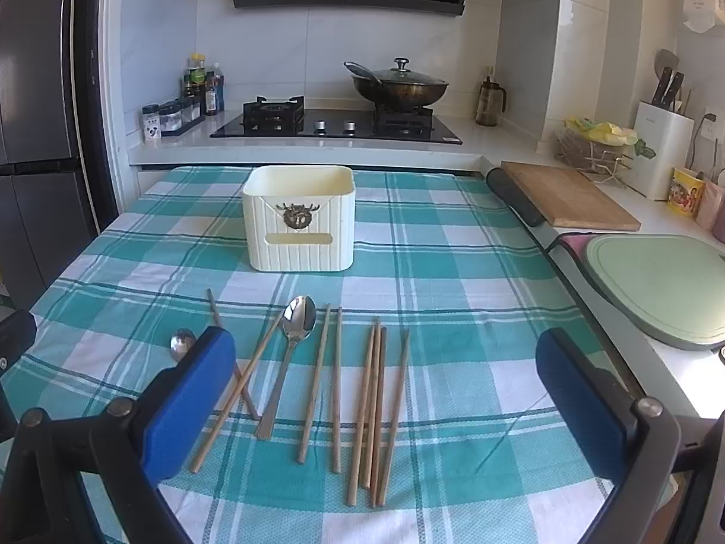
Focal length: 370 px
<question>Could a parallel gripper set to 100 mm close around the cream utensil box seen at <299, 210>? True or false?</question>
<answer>False</answer>
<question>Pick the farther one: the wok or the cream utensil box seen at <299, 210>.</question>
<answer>The wok</answer>
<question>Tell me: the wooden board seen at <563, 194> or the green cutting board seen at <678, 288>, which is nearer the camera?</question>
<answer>The green cutting board</answer>
